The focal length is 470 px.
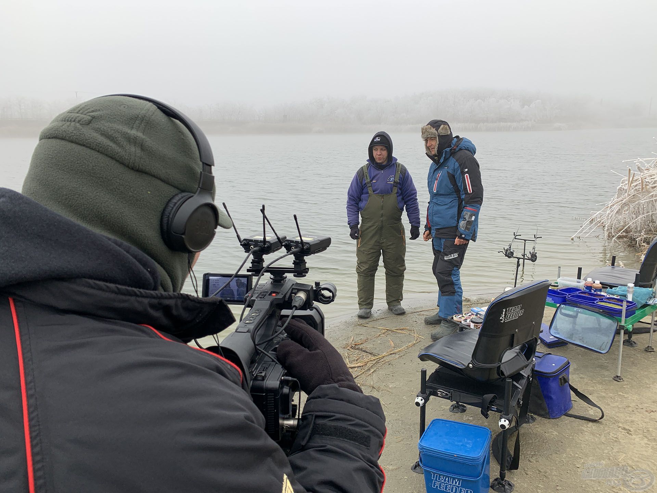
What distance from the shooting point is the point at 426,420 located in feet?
10.9

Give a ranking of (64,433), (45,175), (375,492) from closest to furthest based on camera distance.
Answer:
(64,433), (45,175), (375,492)

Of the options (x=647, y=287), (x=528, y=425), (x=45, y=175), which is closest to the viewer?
(x=45, y=175)

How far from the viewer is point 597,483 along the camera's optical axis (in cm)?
254

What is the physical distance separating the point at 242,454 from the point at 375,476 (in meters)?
0.43

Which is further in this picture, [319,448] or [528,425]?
[528,425]

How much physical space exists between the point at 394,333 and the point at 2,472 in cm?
473

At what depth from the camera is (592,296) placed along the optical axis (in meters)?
3.93

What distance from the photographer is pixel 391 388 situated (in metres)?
3.84

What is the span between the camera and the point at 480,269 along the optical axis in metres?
9.25

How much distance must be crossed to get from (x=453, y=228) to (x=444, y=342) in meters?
2.05

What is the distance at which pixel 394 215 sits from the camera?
18.3ft

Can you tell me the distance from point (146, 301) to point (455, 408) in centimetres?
299

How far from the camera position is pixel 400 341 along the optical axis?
4910mm

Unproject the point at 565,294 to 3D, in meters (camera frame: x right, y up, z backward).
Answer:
(2.04, -0.41, -4.07)

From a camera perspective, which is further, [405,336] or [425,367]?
[405,336]

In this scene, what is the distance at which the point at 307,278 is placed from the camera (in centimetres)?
866

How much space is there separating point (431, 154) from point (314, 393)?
419 centimetres

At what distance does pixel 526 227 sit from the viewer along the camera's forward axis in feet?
48.4

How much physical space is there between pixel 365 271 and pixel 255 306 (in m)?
4.33

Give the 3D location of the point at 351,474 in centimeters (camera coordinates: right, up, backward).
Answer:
(5, -48, -99)

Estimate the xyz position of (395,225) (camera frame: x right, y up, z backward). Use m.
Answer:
(0.79, 0.25, -5.62)

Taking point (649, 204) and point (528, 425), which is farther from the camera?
point (649, 204)
